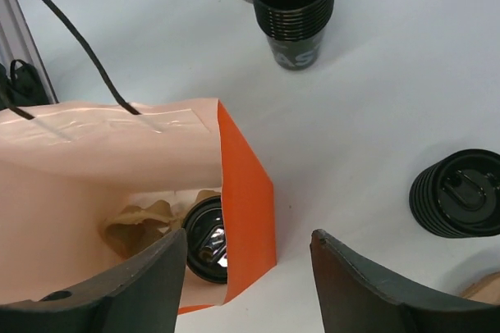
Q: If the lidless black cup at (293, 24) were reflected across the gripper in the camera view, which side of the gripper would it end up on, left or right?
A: Left
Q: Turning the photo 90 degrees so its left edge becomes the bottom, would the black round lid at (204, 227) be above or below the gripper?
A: Below
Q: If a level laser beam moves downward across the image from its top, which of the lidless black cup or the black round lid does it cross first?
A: The lidless black cup
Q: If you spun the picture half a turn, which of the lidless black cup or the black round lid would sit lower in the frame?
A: The lidless black cup
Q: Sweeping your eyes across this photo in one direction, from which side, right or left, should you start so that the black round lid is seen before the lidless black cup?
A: Left
